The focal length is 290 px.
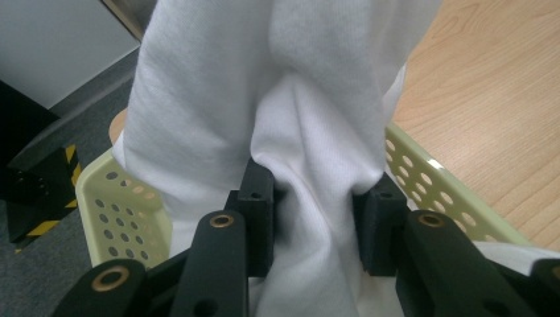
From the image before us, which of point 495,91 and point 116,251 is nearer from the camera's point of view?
point 116,251

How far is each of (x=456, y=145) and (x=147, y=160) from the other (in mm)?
239

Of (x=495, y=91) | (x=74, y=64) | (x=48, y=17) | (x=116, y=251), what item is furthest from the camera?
(x=74, y=64)

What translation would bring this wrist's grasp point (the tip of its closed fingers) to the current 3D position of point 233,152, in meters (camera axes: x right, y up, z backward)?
(-0.027, 0.010, 0.008)

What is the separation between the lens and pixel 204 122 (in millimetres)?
92

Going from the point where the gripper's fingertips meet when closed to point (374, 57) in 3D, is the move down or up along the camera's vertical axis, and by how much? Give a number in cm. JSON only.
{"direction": "up", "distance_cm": 3.3}

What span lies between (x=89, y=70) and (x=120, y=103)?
21.0cm

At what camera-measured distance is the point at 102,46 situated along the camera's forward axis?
1.254m

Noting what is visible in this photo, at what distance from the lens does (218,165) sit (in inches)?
4.32

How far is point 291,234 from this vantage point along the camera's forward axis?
0.086 metres

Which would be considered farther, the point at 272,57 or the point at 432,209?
the point at 432,209

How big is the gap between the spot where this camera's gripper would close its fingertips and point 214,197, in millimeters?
41

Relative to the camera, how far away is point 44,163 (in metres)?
1.240

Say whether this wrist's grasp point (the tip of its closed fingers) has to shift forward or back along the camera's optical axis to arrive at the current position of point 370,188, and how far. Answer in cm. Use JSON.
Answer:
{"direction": "back", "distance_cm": 3.0}

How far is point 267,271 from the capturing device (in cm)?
8.2

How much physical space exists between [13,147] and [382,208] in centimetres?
167.8

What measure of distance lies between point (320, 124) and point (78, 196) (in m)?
0.218

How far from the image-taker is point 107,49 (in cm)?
127.4

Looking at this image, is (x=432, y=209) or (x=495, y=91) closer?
(x=432, y=209)

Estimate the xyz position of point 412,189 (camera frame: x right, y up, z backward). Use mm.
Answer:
(90, -21, -194)

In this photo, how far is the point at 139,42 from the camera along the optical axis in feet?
4.361

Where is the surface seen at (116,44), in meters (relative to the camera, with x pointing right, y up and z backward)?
(-0.736, 0.515, -1.280)

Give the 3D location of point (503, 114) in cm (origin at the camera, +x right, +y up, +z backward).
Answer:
(19.0, 3.8, -24.1)

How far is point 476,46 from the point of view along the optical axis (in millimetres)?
275

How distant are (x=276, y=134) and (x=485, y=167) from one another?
0.713ft

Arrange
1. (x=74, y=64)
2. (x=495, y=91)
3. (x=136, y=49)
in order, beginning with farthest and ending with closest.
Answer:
(x=136, y=49)
(x=74, y=64)
(x=495, y=91)

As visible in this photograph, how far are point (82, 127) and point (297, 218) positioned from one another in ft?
4.979
